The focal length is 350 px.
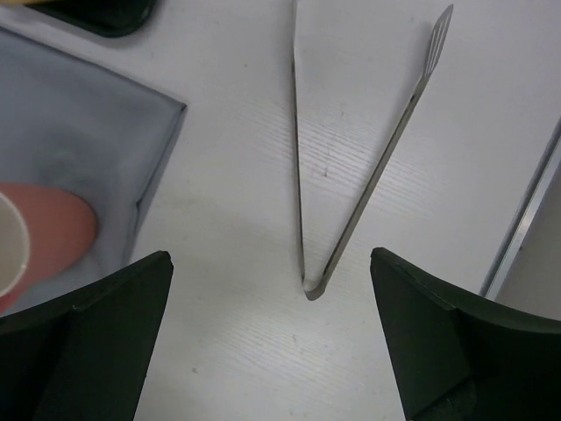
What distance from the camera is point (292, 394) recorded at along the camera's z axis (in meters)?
0.335

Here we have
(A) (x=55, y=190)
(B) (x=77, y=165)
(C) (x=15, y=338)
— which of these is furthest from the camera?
(B) (x=77, y=165)

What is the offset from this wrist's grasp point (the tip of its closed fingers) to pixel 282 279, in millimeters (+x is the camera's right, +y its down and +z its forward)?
(6, 43, 178)

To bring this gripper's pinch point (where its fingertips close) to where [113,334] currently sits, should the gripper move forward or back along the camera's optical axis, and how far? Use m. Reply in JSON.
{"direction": "back", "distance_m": 0.050}

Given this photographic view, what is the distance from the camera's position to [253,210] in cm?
32.3

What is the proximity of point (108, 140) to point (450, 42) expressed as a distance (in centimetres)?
32.4

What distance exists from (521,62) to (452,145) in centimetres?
9.6

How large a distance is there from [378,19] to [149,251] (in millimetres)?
299

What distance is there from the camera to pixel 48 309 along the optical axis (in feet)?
0.281

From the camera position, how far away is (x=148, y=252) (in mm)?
328

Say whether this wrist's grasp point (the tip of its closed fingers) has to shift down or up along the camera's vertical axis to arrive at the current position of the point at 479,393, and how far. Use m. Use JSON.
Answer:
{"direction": "down", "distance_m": 0.017}

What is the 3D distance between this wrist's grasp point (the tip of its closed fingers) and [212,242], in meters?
0.187

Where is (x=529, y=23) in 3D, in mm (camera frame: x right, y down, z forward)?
(221, -170, 307)

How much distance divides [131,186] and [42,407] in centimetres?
27.1

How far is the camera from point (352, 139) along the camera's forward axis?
31.7 cm

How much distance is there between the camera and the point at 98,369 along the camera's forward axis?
0.299ft

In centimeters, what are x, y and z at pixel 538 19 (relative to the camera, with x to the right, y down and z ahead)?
(22.9, -17.3, 30.7)

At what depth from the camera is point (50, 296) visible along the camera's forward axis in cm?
33.0

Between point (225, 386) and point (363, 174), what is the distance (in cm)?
24.3

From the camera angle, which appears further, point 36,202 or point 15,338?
point 36,202

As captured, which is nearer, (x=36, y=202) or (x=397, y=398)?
(x=36, y=202)

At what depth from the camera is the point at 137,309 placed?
11.4 cm

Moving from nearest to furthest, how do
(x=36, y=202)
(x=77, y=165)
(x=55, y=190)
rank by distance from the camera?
(x=36, y=202) < (x=55, y=190) < (x=77, y=165)

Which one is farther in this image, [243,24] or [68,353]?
[243,24]

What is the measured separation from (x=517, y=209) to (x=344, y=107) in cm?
18.8

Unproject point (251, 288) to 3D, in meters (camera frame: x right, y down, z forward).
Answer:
(-0.029, 0.072, 0.329)

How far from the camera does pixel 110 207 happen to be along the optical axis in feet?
1.061
